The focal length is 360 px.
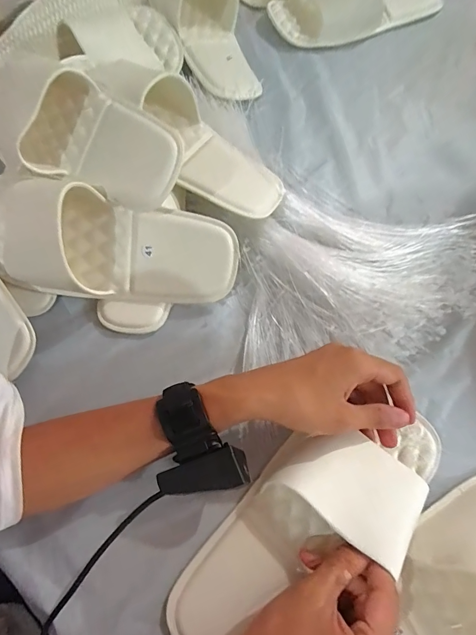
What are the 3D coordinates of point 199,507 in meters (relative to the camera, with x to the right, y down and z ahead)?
(-0.036, 0.172, 0.310)

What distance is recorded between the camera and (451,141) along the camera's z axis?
1.674 feet

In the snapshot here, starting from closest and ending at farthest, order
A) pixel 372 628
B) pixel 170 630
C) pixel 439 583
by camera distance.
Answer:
pixel 372 628 → pixel 170 630 → pixel 439 583

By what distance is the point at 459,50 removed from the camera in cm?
56.9

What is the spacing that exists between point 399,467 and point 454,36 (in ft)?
1.981

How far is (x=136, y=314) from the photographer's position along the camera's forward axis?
0.368 m

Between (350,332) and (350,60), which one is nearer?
(350,332)

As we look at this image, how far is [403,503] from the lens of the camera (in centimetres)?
29.6

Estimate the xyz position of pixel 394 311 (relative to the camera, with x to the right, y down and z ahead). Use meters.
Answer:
(0.150, -0.003, 0.378)

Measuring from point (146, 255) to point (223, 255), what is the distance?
0.248 feet

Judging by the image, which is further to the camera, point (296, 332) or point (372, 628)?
point (296, 332)

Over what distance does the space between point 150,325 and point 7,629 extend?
0.411m

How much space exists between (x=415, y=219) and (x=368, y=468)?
0.990 ft

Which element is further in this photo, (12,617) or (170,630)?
(12,617)

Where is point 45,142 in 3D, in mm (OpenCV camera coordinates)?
(-193, -171, 351)

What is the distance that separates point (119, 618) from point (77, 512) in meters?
0.092

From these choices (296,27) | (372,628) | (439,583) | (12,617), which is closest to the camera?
(372,628)

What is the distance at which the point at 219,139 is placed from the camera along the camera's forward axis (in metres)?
0.426

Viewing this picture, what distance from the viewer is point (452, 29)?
0.587 meters

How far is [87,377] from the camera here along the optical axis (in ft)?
1.164

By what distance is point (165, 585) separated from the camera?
0.947ft

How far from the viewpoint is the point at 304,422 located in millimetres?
279

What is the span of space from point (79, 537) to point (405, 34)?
753 millimetres
